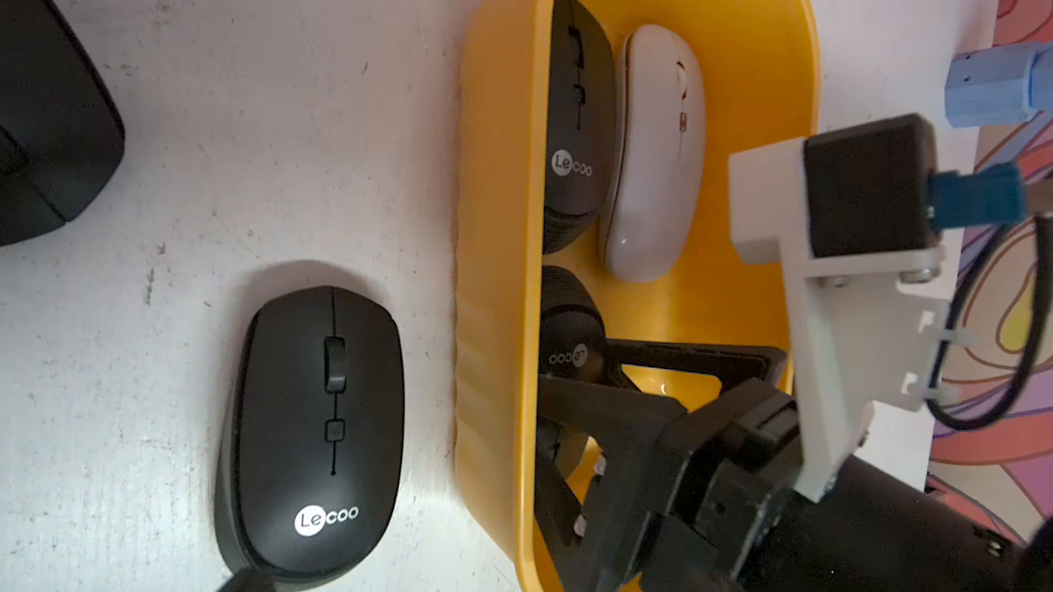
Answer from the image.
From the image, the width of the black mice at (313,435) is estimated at 5.6 cm.
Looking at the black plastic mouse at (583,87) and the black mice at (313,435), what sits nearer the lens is the black mice.
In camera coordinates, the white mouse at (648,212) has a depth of 24.8 cm.
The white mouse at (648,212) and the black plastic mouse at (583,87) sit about 6.6 cm from each other.
